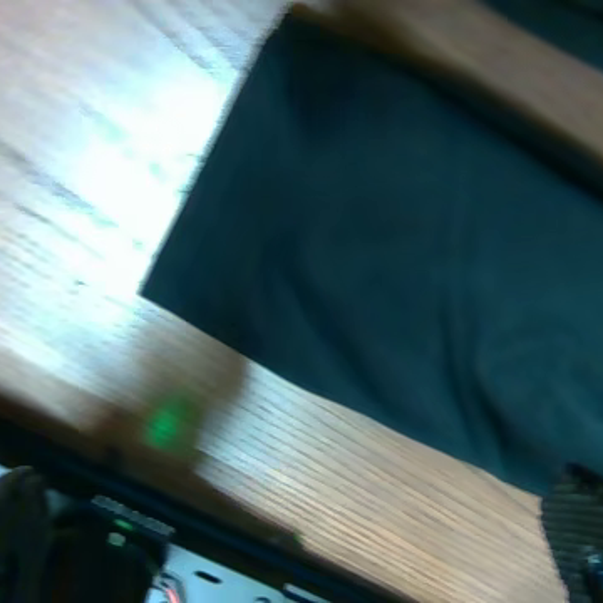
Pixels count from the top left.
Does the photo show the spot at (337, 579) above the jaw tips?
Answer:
no
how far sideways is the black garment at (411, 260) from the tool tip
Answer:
4.5 cm right
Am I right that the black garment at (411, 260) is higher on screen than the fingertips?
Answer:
yes
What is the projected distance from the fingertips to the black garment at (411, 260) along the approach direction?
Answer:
about 12.8 cm
